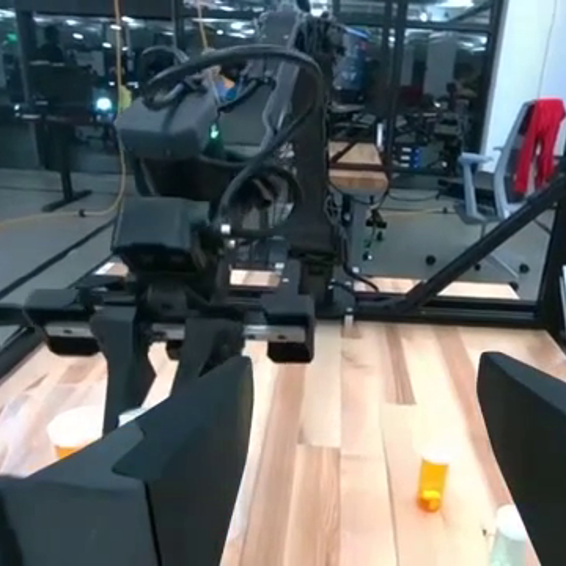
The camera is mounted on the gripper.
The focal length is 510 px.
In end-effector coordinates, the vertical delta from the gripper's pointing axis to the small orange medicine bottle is 230 mm down.
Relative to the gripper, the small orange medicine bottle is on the right.
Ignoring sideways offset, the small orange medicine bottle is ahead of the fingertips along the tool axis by 257 mm.
